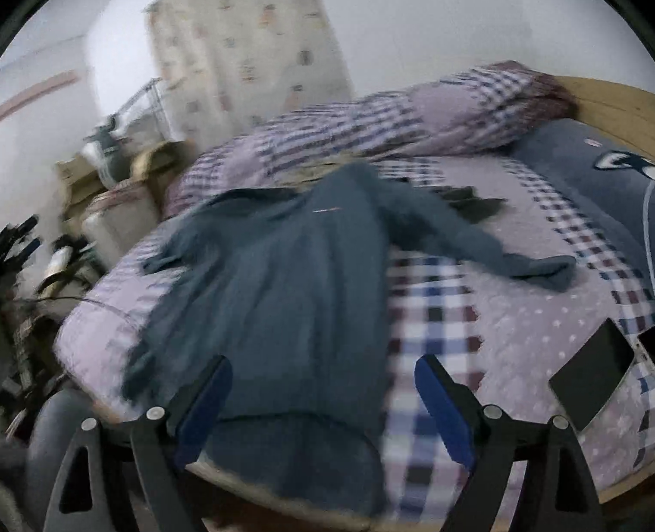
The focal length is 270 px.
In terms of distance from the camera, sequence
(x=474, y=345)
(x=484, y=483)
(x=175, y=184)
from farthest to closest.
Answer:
(x=175, y=184) > (x=474, y=345) > (x=484, y=483)

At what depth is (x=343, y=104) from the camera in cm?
120.3

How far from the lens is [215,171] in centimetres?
115.2

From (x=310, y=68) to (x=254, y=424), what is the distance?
5.129 feet

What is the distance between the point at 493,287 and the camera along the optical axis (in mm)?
316

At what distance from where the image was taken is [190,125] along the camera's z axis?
1522 mm

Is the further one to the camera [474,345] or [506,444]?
[474,345]

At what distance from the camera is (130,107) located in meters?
1.371

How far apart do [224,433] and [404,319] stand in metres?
0.264

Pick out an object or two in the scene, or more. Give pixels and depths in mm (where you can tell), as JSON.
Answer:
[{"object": "bed cover", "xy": [524, 313], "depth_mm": 262}, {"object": "teal garment", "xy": [277, 288], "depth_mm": 450}, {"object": "phones", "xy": [592, 370]}]

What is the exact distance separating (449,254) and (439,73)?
47.11 inches

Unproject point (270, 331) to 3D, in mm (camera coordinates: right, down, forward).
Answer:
(-82, 94, 371)

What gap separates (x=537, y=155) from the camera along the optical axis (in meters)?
0.627

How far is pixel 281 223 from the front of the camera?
659mm

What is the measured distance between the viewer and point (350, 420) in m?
0.232

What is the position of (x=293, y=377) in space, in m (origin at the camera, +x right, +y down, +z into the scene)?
(-0.041, 0.133, 0.297)

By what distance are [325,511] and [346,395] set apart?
129 millimetres
